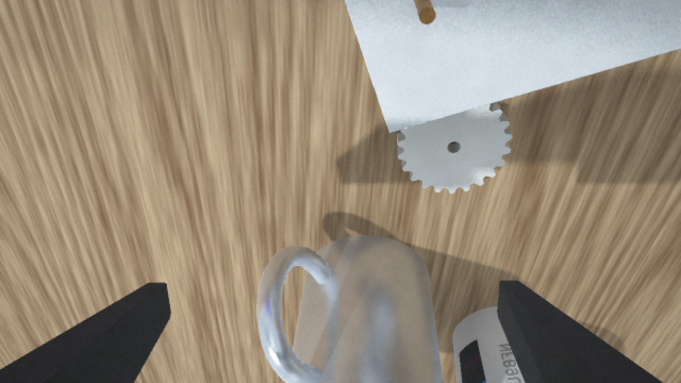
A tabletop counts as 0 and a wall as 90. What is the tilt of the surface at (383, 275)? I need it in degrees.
90

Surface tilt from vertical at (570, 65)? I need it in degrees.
90

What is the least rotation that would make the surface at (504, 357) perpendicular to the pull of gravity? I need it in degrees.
87

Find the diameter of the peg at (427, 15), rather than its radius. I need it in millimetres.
4

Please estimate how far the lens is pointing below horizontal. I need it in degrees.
55

